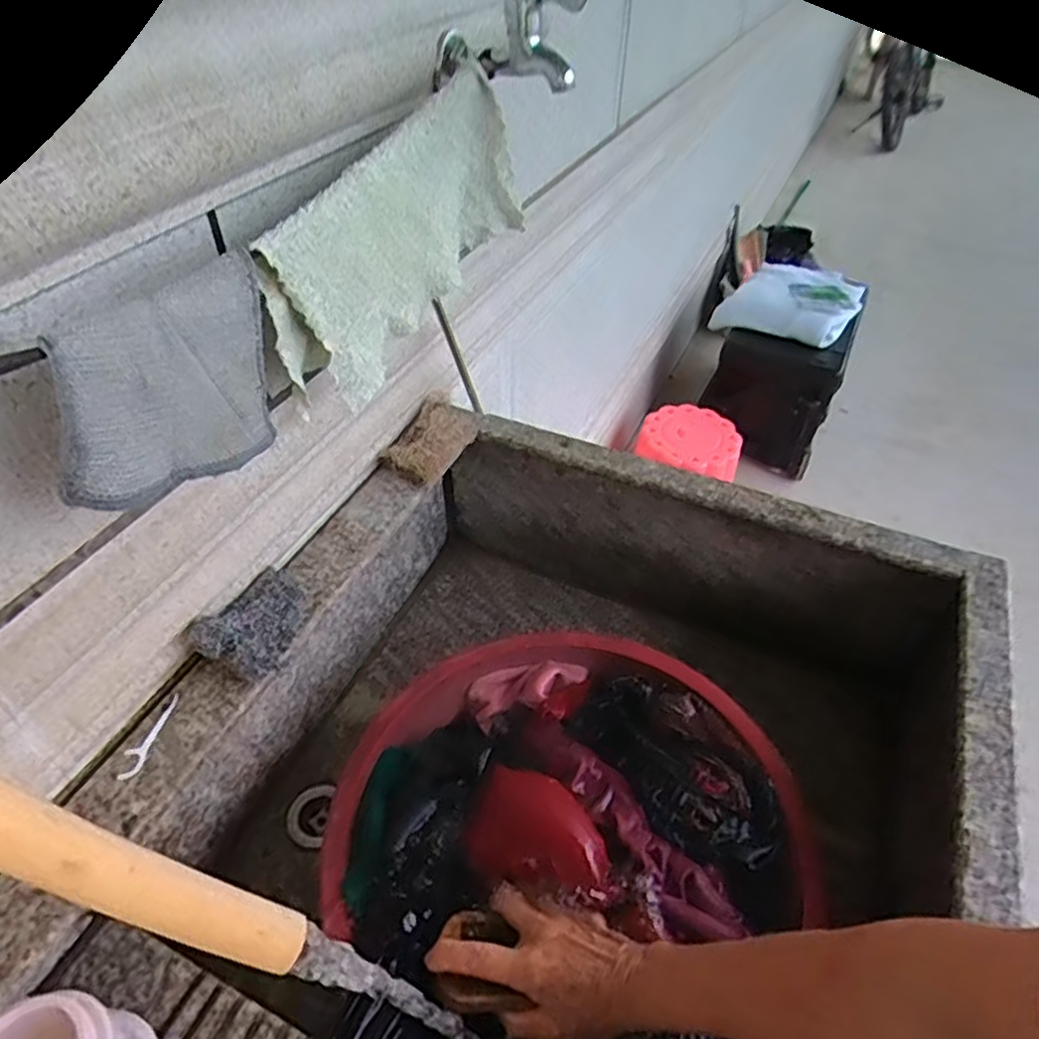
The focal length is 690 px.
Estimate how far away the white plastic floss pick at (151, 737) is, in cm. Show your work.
Edges: (175, 694), (127, 780)
True size: about 7.2 cm
Apparent size = sqrt((175 - 127)^2 + (780 - 694)^2) = 98 px
Distance from the camera = focal length * true size / apparent size = 690 * 7.2 / 98 = 50.7 cm
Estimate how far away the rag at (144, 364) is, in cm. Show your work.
Edges: (246, 253), (66, 502)
True size: about 17.0 cm
Apparent size = sqrt((246 - 66)^2 + (502 - 253)^2) = 307 px
Distance from the camera = focal length * true size / apparent size = 690 * 17.0 / 307 = 38.2 cm
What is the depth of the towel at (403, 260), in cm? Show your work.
Edges: (276, 351), (509, 156)
True size: about 23.1 cm
Apparent size = sqrt((509 - 276)^2 + (351 - 156)^2) = 304 px
Distance from the camera = focal length * true size / apparent size = 690 * 23.1 / 304 = 52.4 cm
